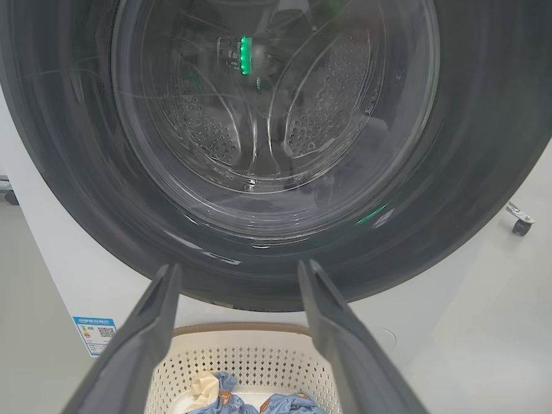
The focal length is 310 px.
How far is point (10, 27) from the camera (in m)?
0.245
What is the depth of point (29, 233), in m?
0.939
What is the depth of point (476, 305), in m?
0.725
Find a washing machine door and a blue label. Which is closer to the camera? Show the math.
Washing machine door: pixel (40, 151), depth ≈ 30.4 cm
Blue label: pixel (96, 332), depth ≈ 52.0 cm
Comparison: 30.4 < 52.0
Answer: washing machine door
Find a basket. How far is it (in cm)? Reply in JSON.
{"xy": [239, 363], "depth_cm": 51.5}
